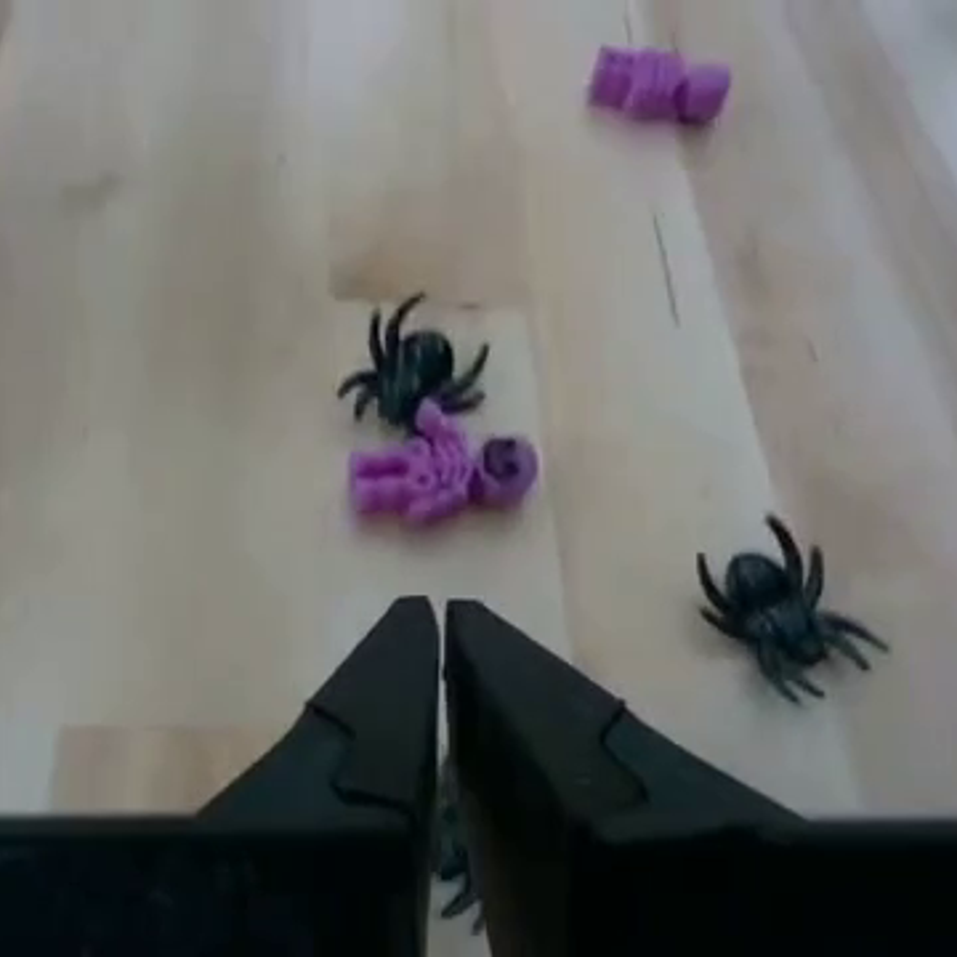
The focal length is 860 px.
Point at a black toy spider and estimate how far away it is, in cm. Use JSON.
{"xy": [413, 376], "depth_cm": 17.4}
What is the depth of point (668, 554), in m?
0.162
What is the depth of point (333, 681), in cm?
8.0
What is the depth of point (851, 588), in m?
0.161
